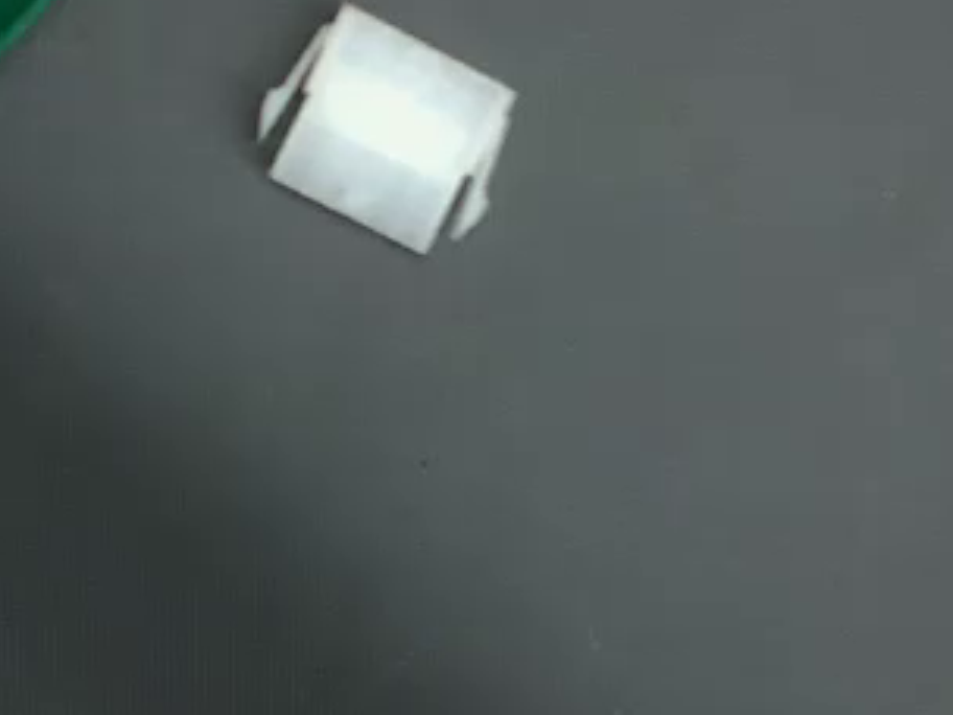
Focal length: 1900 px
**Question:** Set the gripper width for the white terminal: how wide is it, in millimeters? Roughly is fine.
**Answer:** That'd be about 30 millimetres.

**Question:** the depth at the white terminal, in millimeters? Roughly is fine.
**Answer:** Approximately 244 millimetres.

